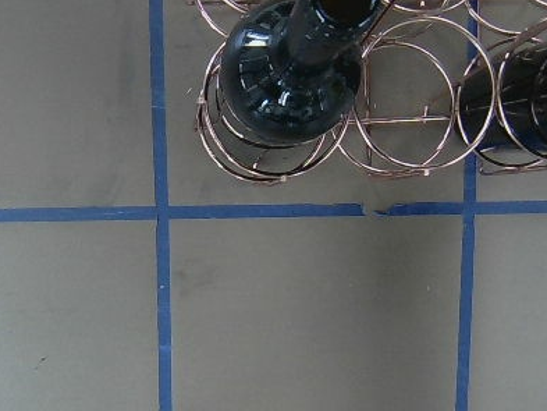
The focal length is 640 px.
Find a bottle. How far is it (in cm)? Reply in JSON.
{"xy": [291, 56], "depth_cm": 27.8}
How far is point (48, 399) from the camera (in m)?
0.493
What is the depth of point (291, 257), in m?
0.491
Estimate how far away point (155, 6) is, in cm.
46.1
